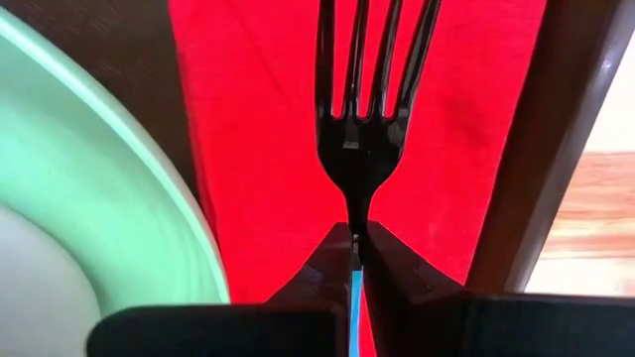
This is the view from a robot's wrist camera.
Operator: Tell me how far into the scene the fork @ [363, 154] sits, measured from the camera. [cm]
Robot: Estimated at 9.8 centimeters.
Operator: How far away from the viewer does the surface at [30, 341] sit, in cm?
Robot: The camera is 16.7 centimeters from the surface at [30, 341].
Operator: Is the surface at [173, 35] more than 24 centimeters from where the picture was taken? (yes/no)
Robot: no
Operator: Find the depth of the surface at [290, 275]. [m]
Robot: Around 0.157 meters.
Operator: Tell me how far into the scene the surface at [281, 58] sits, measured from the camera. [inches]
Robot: 4.4 inches.
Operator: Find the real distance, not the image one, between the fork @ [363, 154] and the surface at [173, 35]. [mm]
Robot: They're about 76 millimeters apart.
